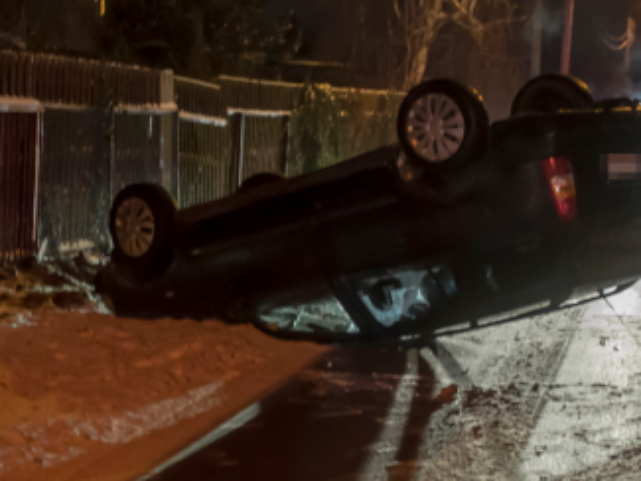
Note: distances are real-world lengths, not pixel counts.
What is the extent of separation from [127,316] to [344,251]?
210 cm

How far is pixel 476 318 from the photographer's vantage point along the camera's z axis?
6.83 meters

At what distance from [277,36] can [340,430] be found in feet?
78.6

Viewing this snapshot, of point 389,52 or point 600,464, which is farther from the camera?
point 389,52

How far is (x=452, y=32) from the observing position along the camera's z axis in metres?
32.0

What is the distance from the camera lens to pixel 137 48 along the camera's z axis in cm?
2337

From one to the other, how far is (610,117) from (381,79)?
2137 cm

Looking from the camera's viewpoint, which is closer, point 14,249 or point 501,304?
point 501,304

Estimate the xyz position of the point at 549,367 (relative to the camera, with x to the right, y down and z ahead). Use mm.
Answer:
(1663, 924, 7305)

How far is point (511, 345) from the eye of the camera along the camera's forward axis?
26.4 ft

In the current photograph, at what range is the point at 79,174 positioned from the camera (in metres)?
11.0

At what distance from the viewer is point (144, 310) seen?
7937mm

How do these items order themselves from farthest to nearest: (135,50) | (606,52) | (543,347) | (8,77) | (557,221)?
(606,52)
(135,50)
(8,77)
(543,347)
(557,221)

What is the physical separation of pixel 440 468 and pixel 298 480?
731mm

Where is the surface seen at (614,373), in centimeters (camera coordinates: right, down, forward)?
(208, 94, 711)

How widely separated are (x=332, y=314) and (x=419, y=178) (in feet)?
7.92

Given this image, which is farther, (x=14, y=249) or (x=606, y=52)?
(x=606, y=52)

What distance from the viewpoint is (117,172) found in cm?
1170

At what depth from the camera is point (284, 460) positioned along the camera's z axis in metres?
5.27

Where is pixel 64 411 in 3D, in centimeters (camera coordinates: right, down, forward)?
(-149, 99, 584)

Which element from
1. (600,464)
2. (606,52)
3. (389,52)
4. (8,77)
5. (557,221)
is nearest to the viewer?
(600,464)

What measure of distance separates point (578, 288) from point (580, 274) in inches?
5.4

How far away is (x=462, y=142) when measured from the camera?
6.42 meters
